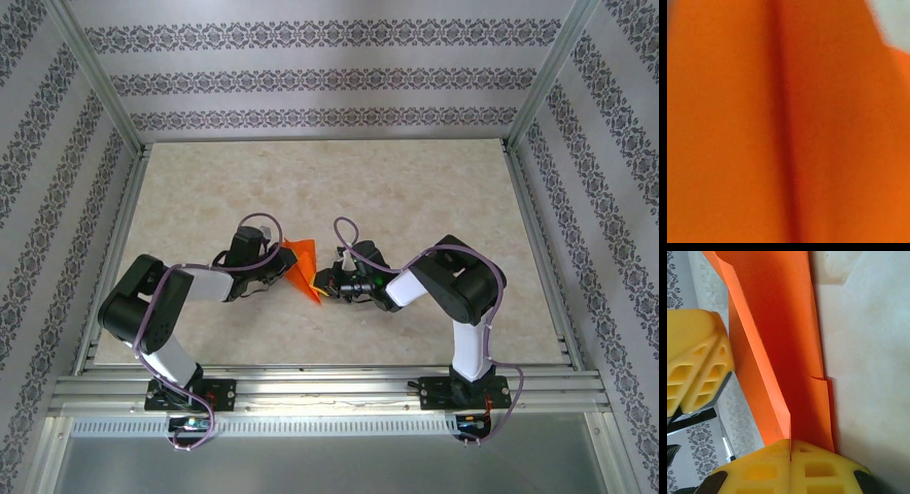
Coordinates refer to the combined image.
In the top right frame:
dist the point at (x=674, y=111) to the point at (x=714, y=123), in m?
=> roughly 0.008 m
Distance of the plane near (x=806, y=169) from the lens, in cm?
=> roughly 9.8 cm
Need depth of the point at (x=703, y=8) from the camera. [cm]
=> roughly 8.9 cm
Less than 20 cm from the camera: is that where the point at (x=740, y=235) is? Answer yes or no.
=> yes
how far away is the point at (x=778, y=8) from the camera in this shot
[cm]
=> roughly 10.0 cm
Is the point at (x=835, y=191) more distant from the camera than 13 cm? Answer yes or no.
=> no
